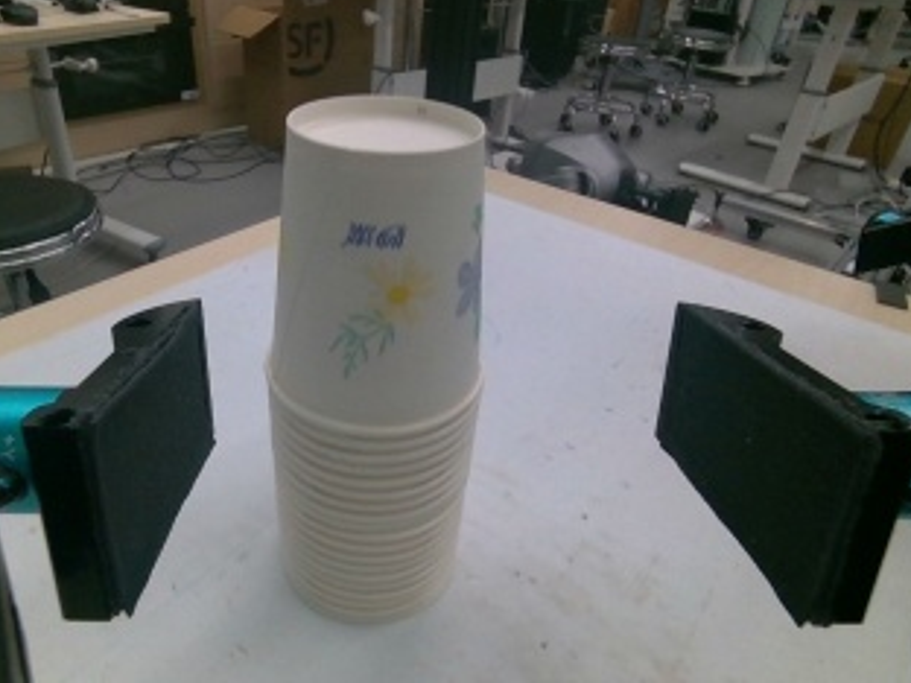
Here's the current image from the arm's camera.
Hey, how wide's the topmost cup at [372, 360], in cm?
Around 5.5cm.
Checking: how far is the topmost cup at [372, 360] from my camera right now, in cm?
Around 17.4cm.
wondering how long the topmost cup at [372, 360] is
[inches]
Around 3.7in.
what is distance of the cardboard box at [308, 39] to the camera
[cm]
Around 241.6cm.
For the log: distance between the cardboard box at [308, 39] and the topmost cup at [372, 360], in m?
Around 2.525m.
